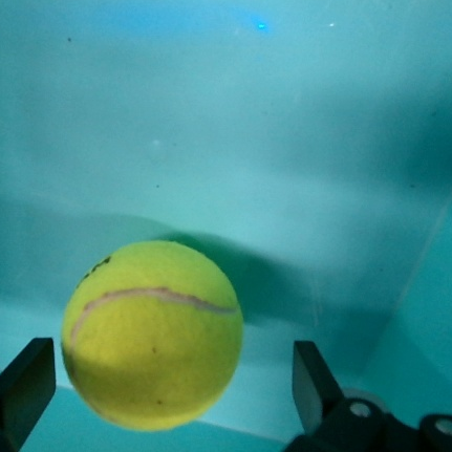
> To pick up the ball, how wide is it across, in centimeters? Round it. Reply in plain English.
It's about 6 cm across.
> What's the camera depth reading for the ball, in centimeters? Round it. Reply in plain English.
13 cm from the camera.
